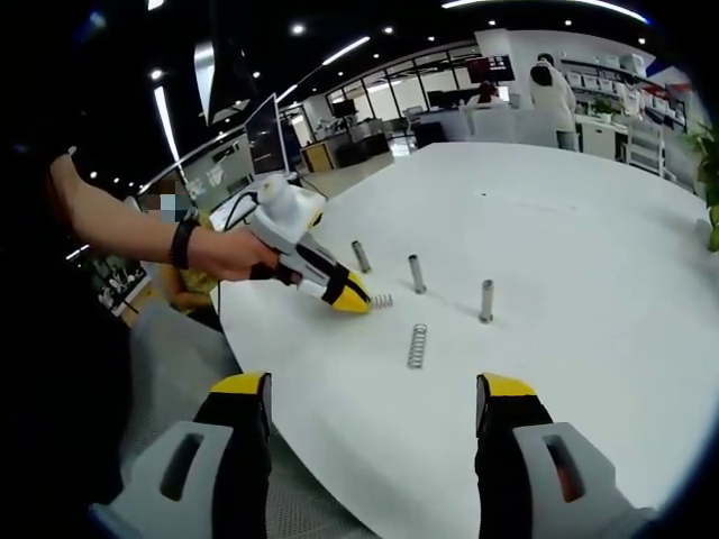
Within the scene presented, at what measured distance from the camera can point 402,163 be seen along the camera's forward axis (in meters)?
0.891

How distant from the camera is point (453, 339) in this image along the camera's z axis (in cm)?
25.0

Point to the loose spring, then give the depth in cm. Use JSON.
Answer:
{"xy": [418, 345], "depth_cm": 25.9}

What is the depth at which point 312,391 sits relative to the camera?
252mm

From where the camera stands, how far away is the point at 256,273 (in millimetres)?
273

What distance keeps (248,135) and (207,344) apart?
0.726m

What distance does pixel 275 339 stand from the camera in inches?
13.25

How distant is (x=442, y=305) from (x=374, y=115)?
6.495 meters

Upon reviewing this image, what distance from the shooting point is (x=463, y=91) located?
3885mm

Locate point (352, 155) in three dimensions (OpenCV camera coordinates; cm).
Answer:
(-39.5, -262.1, 477.9)

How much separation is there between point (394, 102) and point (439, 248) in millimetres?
6339

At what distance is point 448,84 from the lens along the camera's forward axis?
4314 mm

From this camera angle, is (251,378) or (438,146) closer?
(251,378)

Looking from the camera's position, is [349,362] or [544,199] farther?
[544,199]

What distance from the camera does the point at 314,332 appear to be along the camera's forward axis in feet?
1.066

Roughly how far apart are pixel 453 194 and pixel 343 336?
1.394 feet

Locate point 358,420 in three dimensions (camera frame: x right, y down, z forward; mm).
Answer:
(-11, 148, 209)

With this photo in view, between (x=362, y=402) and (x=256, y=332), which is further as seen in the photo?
(x=256, y=332)
